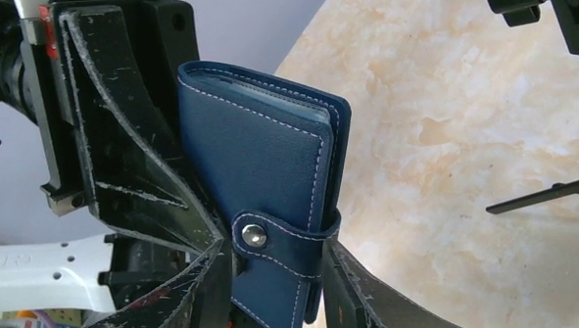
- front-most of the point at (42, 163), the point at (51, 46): The point at (51, 46)
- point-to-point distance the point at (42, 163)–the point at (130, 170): 20.7 inches
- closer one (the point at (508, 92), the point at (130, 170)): The point at (130, 170)
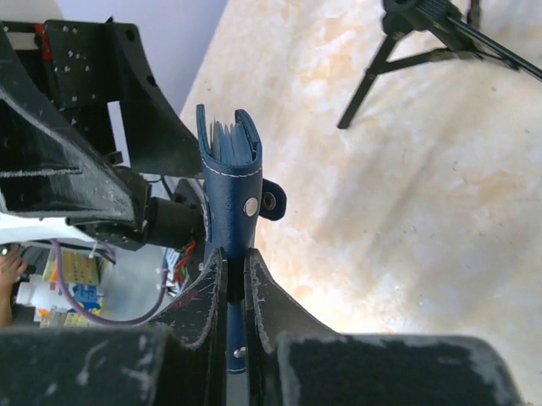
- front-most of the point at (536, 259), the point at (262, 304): The point at (262, 304)
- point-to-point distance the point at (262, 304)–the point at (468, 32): 7.5 inches
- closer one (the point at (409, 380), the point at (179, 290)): The point at (409, 380)
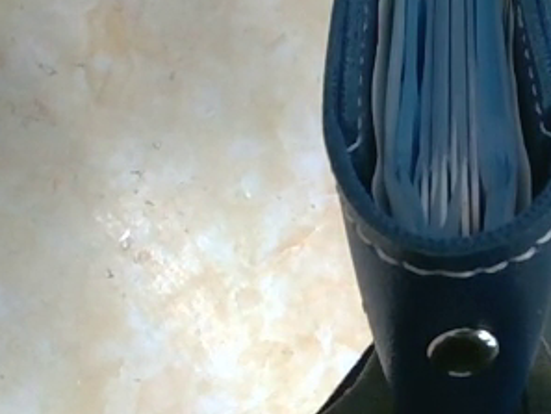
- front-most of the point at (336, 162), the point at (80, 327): The point at (336, 162)
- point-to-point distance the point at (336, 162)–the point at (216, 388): 10.8 inches
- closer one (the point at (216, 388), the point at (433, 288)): The point at (433, 288)
